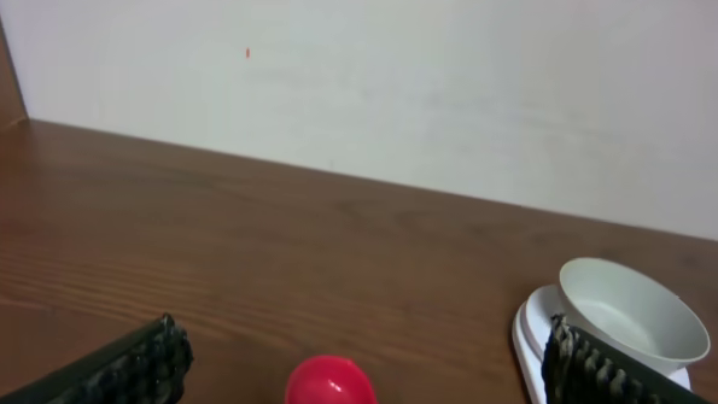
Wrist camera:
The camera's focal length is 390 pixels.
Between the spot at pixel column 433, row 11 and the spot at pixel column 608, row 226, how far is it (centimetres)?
44.3cm.
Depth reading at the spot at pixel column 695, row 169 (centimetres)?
59.2cm.
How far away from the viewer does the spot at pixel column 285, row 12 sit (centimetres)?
53.0cm.
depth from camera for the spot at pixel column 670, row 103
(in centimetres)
54.9cm.
